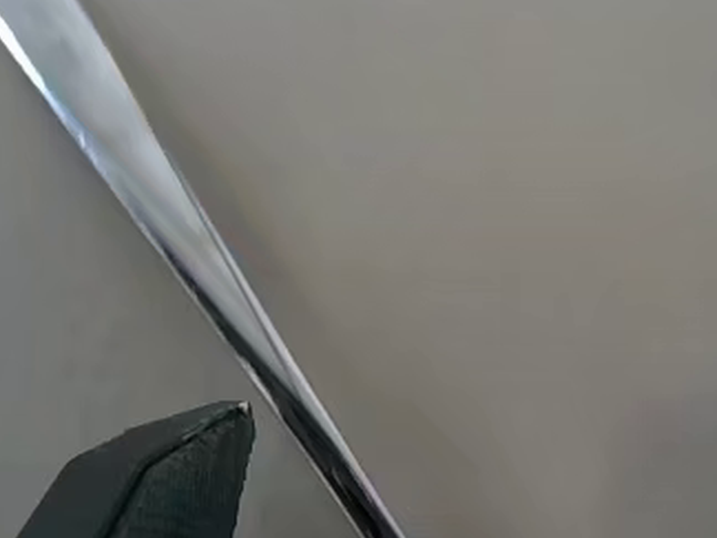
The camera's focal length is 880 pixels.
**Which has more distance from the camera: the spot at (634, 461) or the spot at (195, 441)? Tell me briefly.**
The spot at (634, 461), by depth.

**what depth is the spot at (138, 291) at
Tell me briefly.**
About 11.6 cm from the camera.

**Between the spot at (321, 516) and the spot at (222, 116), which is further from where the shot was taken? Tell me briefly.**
The spot at (222, 116) lies farther out.

